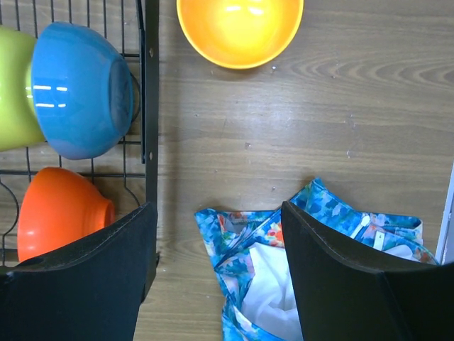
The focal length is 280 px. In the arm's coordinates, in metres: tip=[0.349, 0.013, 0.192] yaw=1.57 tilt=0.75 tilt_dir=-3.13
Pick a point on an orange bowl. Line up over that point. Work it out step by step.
Orange bowl: at (64, 209)
Where the gripper would land: (224, 170)
Offset right in the image ≈ -0.135 m
Offset up in the image ≈ -0.021 m
Image right, in the arm's axes = (cos(yaw), sin(yaw)) = (cos(1.57), sin(1.57)) = (0.001, 1.000)
Image up, in the arm's axes = (-sin(yaw), cos(yaw)) = (-1.000, 0.001)
Move = offset right × image right + offset up × image up = -0.135 × (0.001, 1.000) + (-0.021) × (-1.000, 0.001) = (0.021, -0.135) m
Goal = tip + move = (0.349, 0.013) + (0.021, -0.135) = (0.370, -0.122) m
Length of the move = √(0.021² + (-0.135)²) = 0.137 m
Lined up already (within 0.02 m)? 0.137 ≥ 0.02, so no
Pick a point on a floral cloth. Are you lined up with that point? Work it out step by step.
Floral cloth: at (229, 232)
Where the gripper would land: (224, 170)
Offset right in the image ≈ 0.005 m
Offset up in the image ≈ -0.060 m
Image right, in the arm's axes = (cos(yaw), sin(yaw)) = (cos(1.57), sin(1.57)) = (0.001, 1.000)
Image up, in the arm's axes = (-sin(yaw), cos(yaw)) = (-1.000, 0.001)
Move = offset right × image right + offset up × image up = 0.005 × (0.001, 1.000) + (-0.060) × (-1.000, 0.001) = (0.060, 0.005) m
Goal = tip + move = (0.349, 0.013) + (0.060, 0.005) = (0.409, 0.018) m
Length of the move = √(0.060² + 0.005²) = 0.060 m
Lined up (within 0.02 m)? 0.060 ≥ 0.02, so no
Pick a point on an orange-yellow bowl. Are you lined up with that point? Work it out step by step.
Orange-yellow bowl: at (237, 33)
Where the gripper would land: (224, 170)
Offset right in the image ≈ 0.015 m
Offset up in the image ≈ 0.144 m
Image right, in the arm's axes = (cos(yaw), sin(yaw)) = (cos(1.57), sin(1.57)) = (0.001, 1.000)
Image up, in the arm's axes = (-sin(yaw), cos(yaw)) = (-1.000, 0.001)
Move = offset right × image right + offset up × image up = 0.015 × (0.001, 1.000) + 0.144 × (-1.000, 0.001) = (-0.144, 0.015) m
Goal = tip + move = (0.349, 0.013) + (-0.144, 0.015) = (0.205, 0.028) m
Length of the move = √((-0.144)² + 0.015²) = 0.145 m
Lined up (within 0.02 m)? 0.145 ≥ 0.02, so no
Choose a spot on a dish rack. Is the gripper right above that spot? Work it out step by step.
Dish rack: at (128, 26)
Where the gripper would land: (224, 170)
Offset right in the image ≈ -0.103 m
Offset up in the image ≈ 0.159 m
Image right, in the arm's axes = (cos(yaw), sin(yaw)) = (cos(1.57), sin(1.57)) = (0.001, 1.000)
Image up, in the arm's axes = (-sin(yaw), cos(yaw)) = (-1.000, 0.001)
Move = offset right × image right + offset up × image up = -0.103 × (0.001, 1.000) + 0.159 × (-1.000, 0.001) = (-0.159, -0.103) m
Goal = tip + move = (0.349, 0.013) + (-0.159, -0.103) = (0.190, -0.090) m
Length of the move = √((-0.159)² + (-0.103)²) = 0.189 m
Lined up (within 0.02 m)? 0.189 ≥ 0.02, so no
